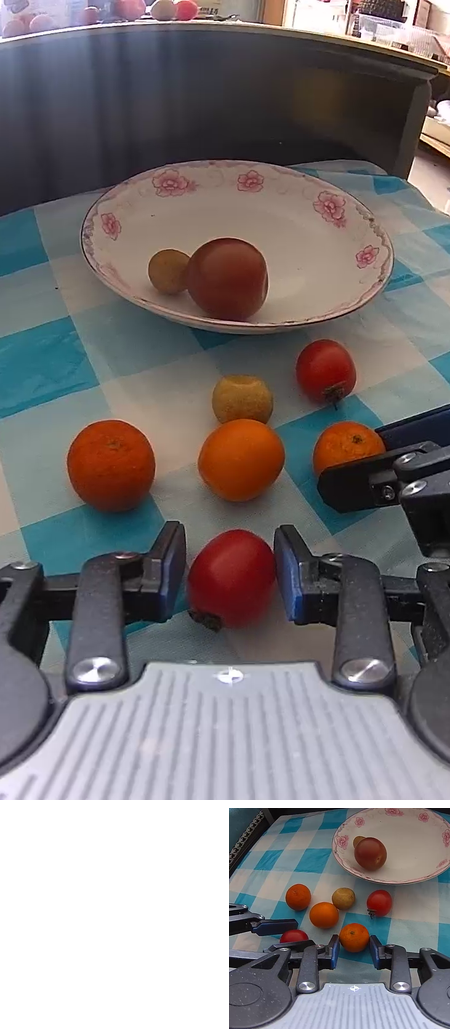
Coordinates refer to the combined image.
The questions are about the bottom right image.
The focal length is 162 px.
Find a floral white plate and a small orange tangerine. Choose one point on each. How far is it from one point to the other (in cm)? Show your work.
Floral white plate: pixel (412, 844), depth ~ 22.5 cm
Small orange tangerine: pixel (353, 937), depth ~ 13.6 cm
Gap across the image ~ 14.7 cm
Depth gap = 22.5 - 13.6 = 8.9 cm
Total distance = sqrt(gap across the image**2 + depth gap**2) = sqrt(14.7**2 + 8.9**2) = 17.2 cm
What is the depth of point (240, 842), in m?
0.324
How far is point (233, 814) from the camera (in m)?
0.277
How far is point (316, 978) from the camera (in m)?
0.063
